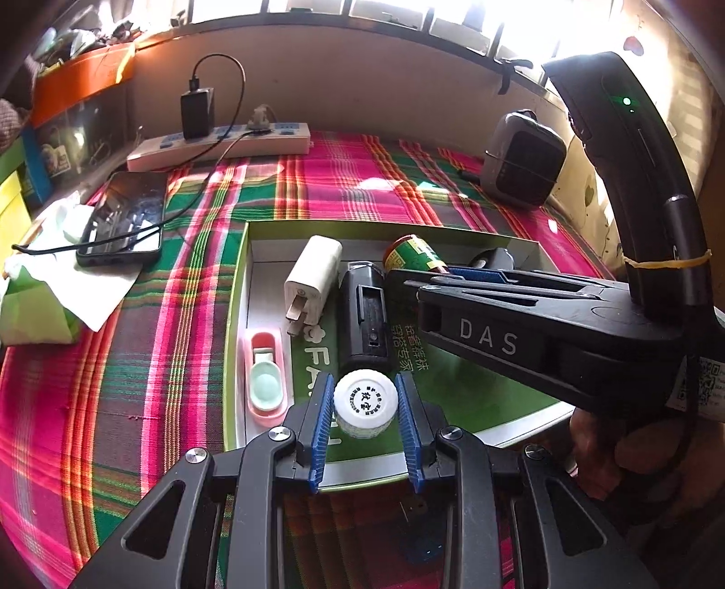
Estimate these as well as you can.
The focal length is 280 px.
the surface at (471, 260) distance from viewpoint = 21.2 cm
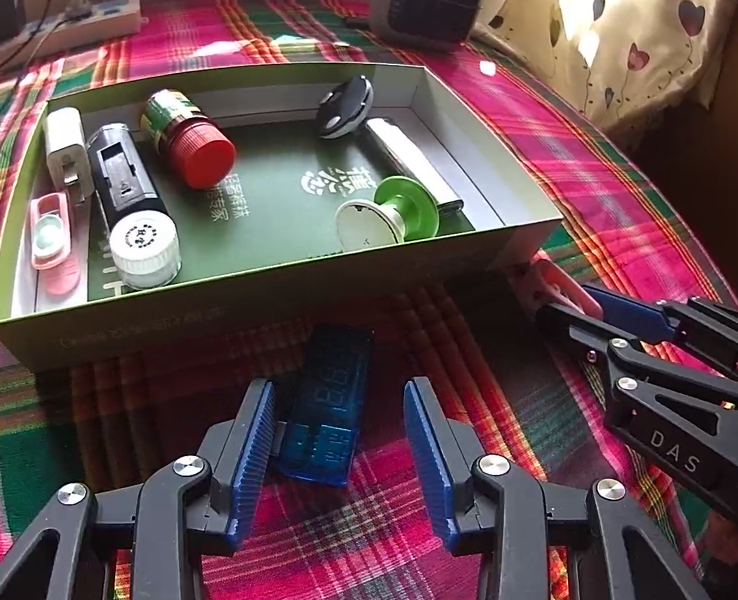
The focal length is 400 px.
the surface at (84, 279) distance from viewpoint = 13.4 cm
